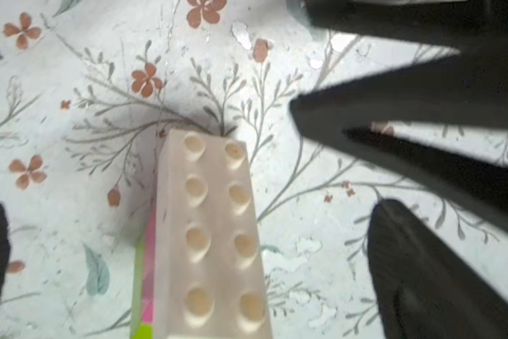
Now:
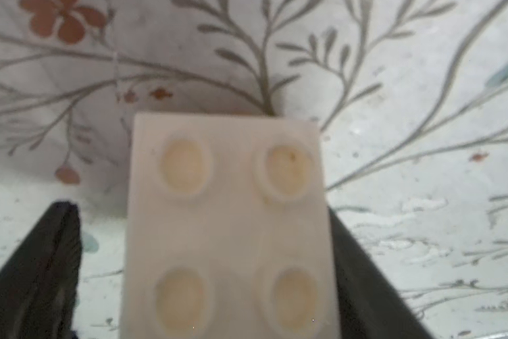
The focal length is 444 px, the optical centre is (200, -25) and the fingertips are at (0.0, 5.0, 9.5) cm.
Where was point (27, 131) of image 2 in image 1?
[105, 155]
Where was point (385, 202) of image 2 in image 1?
[287, 242]
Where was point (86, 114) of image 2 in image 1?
[138, 144]
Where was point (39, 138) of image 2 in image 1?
[110, 162]
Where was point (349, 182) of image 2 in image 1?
[265, 218]
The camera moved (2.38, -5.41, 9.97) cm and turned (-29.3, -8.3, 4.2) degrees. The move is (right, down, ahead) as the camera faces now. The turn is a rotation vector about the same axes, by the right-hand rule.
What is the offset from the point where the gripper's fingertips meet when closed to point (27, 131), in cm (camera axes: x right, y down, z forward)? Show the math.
Same point in image 1: (105, 155)
Lens distortion: small
With the camera's turn undone = (105, 155) rotated by (29.3, 8.3, -4.2) degrees = (180, -79)
Parallax in y = -79 − 131 = -210 px
Pixels from centre = -79 − (-25) = -54 px
Depth = (focal length × move down − pixels from centre × move ahead) ÷ parallax = (444 × (-5.41) − (-54) × 9.97) ÷ (-210) = (-2402.04 − (-538.38)) ÷ (-210) = -1863.66 ÷ (-210) = 8.9 cm
Right of the camera ≈ -3.4 cm
Down from the camera ≈ 2.9 cm
Offset = (right, down, depth) − fingertips = (-3.4, 2.9, 8.9) − (0.0, 5.0, 9.5) = (-3.4, -2.1, -0.6) cm
Between the fingers? no
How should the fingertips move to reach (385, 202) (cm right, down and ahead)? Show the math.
Same point in image 1: (287, 242)
Lens distortion: small
With the camera's turn undone = (287, 242) rotated by (29.3, 8.3, -4.2) degrees = (349, -15)
Parallax in y = -15 − 202 = -217 px
Pixels from centre = -15 − (-25) = 10 px
Depth = (focal length × move down − pixels from centre × move ahead) ÷ parallax = (444 × (-5.41) − 10 × 9.97) ÷ (-217) = (-2402.04 − 99.7) ÷ (-217) = -2501.74 ÷ (-217) = 11.5 cm
Right of the camera ≈ 4.8 cm
Down from the camera ≈ 5.5 cm
Offset = (right, down, depth) − fingertips = (4.8, 5.5, 11.5) − (0.0, 5.0, 9.5) = (4.8, 0.5, 2.0) cm
Between the fingers? no
